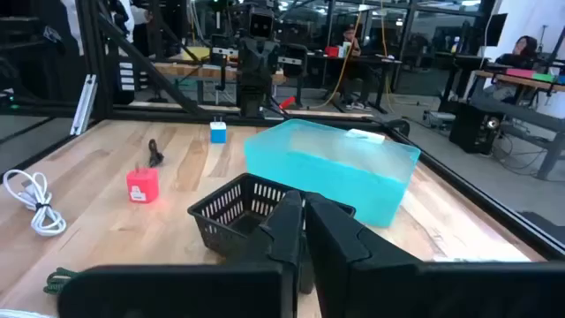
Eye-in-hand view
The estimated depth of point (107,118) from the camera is 71 cm.
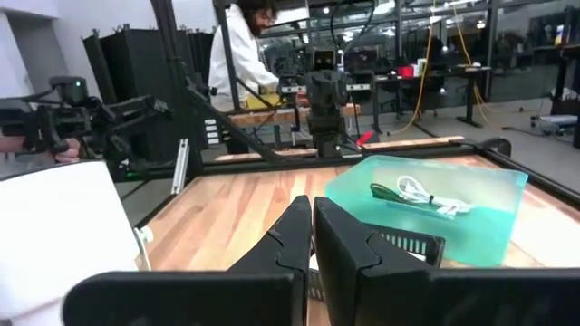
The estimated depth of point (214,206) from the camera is 62 cm.
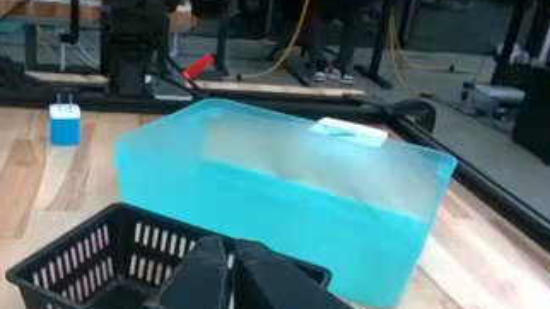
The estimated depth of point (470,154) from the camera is 371 cm.
